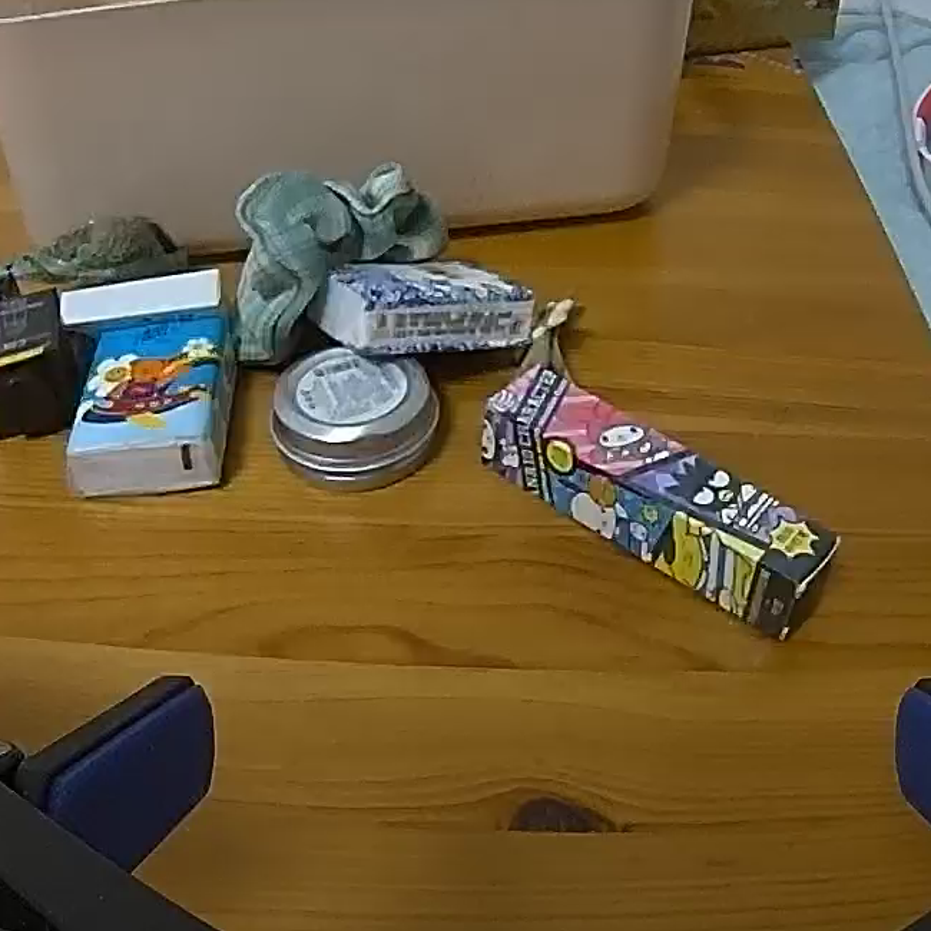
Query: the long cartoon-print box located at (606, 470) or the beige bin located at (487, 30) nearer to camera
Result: The long cartoon-print box.
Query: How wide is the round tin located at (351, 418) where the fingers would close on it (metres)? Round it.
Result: 0.05 m.
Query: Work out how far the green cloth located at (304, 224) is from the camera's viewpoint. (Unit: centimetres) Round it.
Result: 33 cm.
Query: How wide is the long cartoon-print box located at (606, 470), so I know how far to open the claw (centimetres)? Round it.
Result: 3 cm.
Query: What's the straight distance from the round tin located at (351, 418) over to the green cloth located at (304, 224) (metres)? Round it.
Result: 0.07 m.
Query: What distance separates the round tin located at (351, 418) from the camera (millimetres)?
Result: 315 mm.
